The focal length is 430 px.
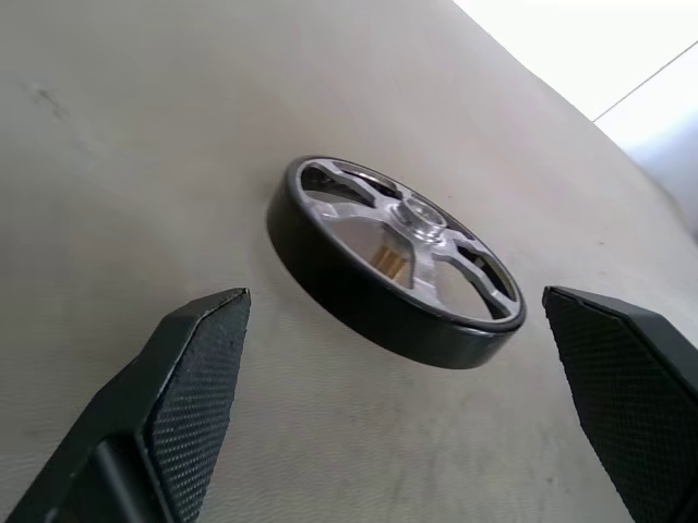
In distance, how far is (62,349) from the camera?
8.7cm

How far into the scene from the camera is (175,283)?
0.110 meters

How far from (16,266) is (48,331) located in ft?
0.057

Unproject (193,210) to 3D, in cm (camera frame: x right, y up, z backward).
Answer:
(-4.6, 1.6, -12.7)

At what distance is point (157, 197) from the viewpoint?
122mm

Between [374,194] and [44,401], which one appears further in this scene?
[374,194]

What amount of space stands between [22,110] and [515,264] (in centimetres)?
21.5

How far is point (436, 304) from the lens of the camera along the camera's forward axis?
0.365 feet

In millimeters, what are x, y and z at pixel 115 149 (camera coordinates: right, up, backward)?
(-68, 34, -124)

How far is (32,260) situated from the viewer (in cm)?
9.3

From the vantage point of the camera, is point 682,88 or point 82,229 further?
point 682,88

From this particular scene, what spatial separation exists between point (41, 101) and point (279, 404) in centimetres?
10.9

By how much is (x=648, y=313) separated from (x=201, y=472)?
0.082m

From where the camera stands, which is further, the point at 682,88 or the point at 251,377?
the point at 682,88

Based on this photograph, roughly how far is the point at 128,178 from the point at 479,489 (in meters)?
0.137

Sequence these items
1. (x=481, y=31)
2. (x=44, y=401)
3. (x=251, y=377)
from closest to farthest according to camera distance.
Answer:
(x=44, y=401) → (x=251, y=377) → (x=481, y=31)

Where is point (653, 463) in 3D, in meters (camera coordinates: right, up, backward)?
(0.047, -0.030, -0.065)

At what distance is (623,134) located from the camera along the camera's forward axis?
706 mm

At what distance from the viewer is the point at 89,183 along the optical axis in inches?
4.45

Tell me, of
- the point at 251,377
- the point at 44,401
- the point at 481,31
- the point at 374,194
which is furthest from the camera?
the point at 481,31

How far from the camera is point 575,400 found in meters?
0.088

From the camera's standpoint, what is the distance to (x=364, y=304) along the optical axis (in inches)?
4.30
